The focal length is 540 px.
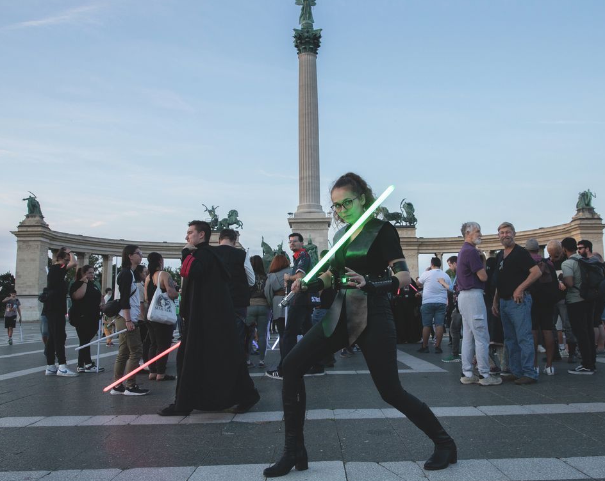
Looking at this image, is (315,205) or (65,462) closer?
(65,462)

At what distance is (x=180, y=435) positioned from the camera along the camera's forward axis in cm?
471

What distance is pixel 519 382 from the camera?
7.14 meters

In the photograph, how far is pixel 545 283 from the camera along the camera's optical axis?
26.6 feet

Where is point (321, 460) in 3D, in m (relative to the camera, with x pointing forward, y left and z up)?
(3.82, -0.13, -1.54)

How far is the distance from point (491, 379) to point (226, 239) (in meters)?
4.19

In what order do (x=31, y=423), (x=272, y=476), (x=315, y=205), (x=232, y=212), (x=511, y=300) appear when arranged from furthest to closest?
(x=232, y=212) → (x=315, y=205) → (x=511, y=300) → (x=31, y=423) → (x=272, y=476)

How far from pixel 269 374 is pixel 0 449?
4.59 m

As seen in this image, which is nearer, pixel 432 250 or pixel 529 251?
pixel 529 251

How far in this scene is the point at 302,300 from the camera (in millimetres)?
8156

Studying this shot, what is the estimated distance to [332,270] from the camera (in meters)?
3.82

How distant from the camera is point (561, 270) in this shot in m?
9.02

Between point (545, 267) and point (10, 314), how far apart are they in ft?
55.4

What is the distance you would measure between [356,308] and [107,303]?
487 centimetres

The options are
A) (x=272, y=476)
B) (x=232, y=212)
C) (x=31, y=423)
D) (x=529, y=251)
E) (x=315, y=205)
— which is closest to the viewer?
(x=272, y=476)

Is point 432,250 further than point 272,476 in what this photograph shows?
Yes

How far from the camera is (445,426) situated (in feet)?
15.8

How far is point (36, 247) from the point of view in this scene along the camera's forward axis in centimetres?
5003

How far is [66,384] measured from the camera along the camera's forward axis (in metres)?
7.93

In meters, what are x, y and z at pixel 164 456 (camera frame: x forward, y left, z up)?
(4.04, 1.02, -1.60)

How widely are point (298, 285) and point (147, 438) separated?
2079 millimetres

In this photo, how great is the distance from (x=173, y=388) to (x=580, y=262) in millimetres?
6539

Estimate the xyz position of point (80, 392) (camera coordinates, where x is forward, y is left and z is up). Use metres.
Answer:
(7.21, 2.93, -2.01)
